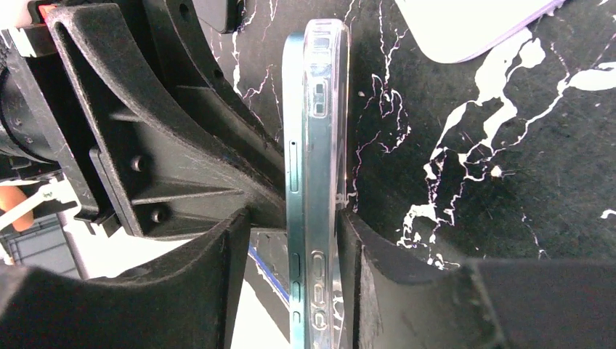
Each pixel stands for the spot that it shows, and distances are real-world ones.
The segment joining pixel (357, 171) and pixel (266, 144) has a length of 5 cm.
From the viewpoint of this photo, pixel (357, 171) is 18 cm away.
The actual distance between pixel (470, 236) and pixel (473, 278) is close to 12 cm.
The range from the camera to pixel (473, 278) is 4 cm.
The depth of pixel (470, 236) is 14 cm.
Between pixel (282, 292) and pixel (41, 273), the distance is 28 cm.
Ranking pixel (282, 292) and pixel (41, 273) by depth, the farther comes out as pixel (282, 292).
